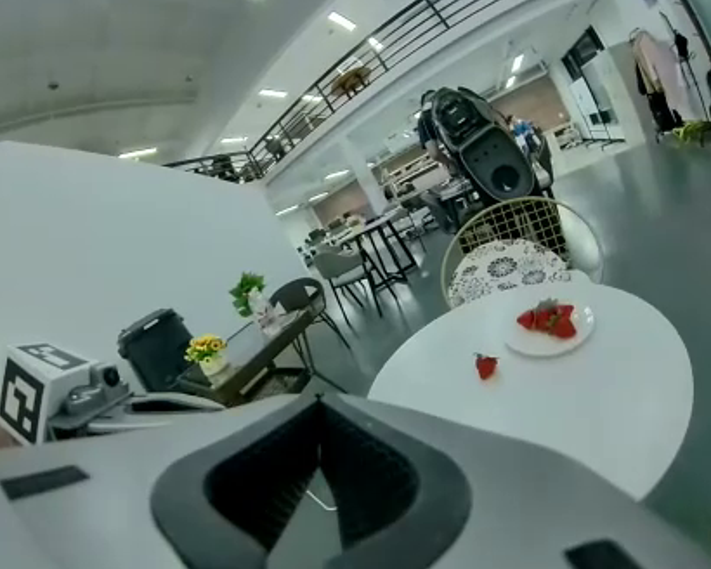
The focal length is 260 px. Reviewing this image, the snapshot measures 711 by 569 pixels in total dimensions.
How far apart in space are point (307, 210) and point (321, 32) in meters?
3.717

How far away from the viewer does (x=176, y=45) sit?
3.111 m

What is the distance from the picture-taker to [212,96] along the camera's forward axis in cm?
446.2

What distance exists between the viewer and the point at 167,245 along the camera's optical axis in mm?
2535

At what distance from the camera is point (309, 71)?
14.629 ft

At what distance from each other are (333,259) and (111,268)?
226.9 cm

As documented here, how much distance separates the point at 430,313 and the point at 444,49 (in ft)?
13.906

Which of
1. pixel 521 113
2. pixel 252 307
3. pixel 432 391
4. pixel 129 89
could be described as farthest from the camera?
pixel 521 113

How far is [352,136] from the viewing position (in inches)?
188.37

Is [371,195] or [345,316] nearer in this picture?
[345,316]

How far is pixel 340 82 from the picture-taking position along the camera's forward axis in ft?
14.444

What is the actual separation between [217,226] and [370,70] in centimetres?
405.2

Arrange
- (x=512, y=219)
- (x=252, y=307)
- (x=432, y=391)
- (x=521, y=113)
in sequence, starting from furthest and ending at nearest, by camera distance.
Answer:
1. (x=521, y=113)
2. (x=252, y=307)
3. (x=512, y=219)
4. (x=432, y=391)

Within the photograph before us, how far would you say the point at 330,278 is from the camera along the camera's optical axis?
8.278ft

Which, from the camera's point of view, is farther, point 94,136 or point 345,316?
point 94,136

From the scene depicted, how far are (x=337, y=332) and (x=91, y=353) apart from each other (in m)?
2.311

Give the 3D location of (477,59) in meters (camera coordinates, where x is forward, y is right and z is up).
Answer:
(3.486, 2.218, 3.806)

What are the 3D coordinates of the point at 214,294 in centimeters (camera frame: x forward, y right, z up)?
(281.3, -165.8, -12.4)

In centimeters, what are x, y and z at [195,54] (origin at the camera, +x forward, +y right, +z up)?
(353.5, -306.9, 459.1)

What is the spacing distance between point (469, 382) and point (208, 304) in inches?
116.89

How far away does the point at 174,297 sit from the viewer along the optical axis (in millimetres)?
2415

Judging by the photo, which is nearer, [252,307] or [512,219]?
[512,219]

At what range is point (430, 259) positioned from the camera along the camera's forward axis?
338.7 cm
